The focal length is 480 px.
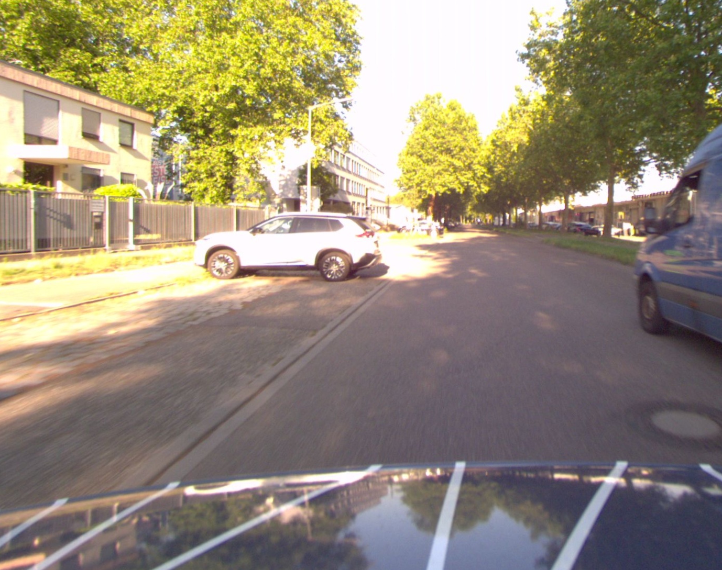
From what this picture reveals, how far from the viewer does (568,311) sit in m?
9.08

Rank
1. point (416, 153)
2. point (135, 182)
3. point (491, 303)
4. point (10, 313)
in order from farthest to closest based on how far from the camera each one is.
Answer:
1. point (416, 153)
2. point (135, 182)
3. point (491, 303)
4. point (10, 313)

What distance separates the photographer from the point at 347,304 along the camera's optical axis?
975cm

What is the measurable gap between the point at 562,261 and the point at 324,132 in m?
16.7

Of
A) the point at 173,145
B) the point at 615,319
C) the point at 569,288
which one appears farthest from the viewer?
the point at 173,145

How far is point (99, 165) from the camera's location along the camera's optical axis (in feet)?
75.6

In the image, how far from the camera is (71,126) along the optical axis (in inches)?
945

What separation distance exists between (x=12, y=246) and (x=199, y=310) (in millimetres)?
10034

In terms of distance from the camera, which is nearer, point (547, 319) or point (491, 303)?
point (547, 319)

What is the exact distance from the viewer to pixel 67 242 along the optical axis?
59.0ft

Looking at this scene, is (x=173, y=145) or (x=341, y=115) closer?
(x=173, y=145)

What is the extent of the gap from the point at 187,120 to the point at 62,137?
28.2 ft

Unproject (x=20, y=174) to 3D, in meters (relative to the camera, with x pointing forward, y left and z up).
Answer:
(21.93, 13.07, 4.59)

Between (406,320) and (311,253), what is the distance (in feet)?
15.2

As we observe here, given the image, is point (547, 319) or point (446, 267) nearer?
point (547, 319)

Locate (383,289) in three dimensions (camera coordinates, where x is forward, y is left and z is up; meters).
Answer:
(11.78, -0.68, -0.08)

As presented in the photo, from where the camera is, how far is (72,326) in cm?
842

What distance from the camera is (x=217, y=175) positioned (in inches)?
1327

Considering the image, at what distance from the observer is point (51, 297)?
34.9 feet

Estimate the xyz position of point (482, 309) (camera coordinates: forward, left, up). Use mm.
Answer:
(8756, -2342, -463)

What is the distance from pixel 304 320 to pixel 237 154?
73.1 feet

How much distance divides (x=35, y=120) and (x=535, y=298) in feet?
72.2

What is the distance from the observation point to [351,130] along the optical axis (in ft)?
116
